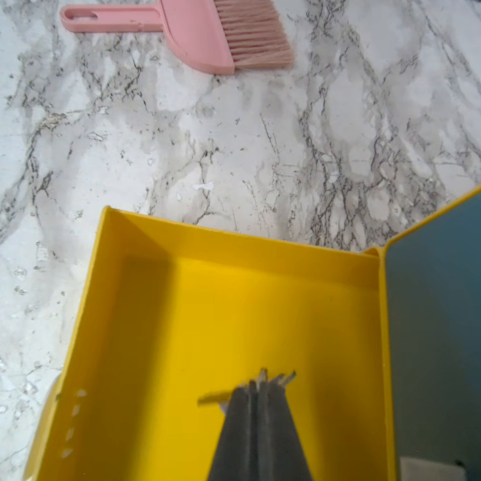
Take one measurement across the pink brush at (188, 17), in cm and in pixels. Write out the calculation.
Actual size ≈ 19.2 cm
Endpoints: (64, 6), (283, 27)
Apparent size = √((283 − 64)² + (27 − 6)²) = 220 px
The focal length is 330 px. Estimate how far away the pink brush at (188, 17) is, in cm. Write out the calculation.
Distance from the camera = focal length × actual size / apparent size = 330 × 19.2 / 220 = 28.8 cm
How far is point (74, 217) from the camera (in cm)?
21.6
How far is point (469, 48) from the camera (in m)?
0.398
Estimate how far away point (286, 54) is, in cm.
30.8
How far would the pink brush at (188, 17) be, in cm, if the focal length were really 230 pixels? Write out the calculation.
Distance from the camera = focal length × actual size / apparent size = 230 × 19.2 / 220 = 20.1 cm
